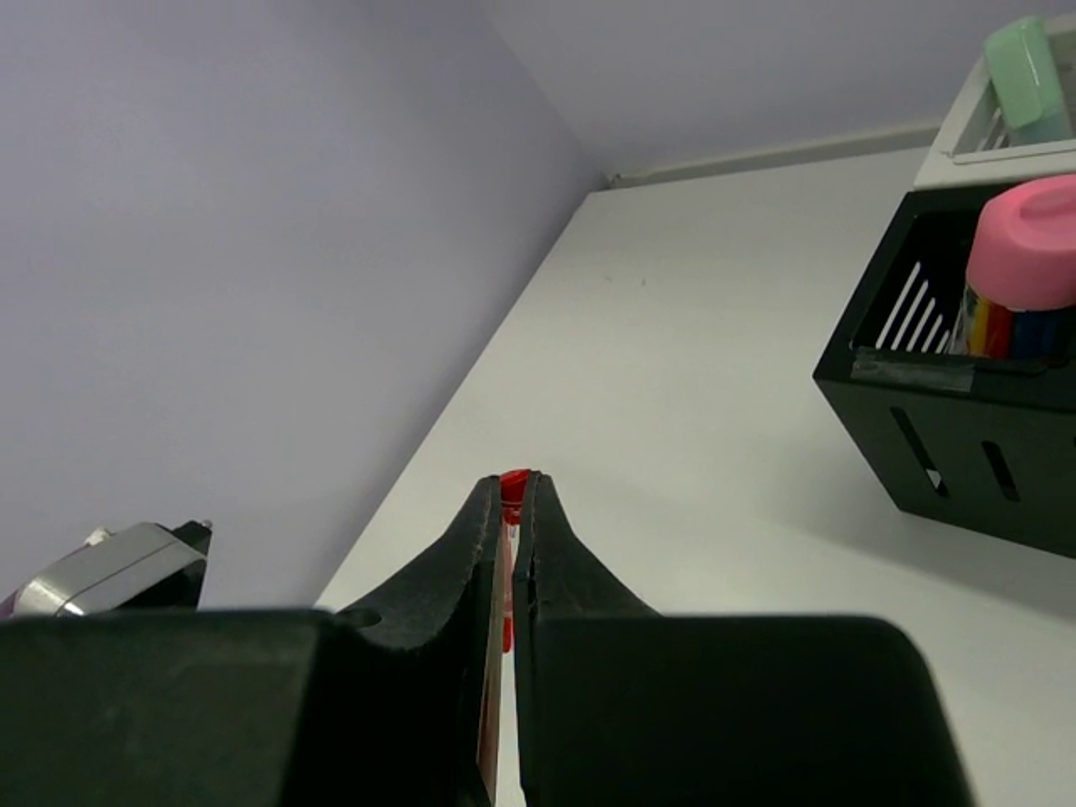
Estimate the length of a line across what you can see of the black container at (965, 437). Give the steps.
True span ≈ 15.9 cm
Edges: (944, 190), (944, 522)
Span in pixels = 522 - 190 = 332 px
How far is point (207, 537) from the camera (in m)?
0.21
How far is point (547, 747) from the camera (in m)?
0.03
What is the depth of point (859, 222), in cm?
49.6
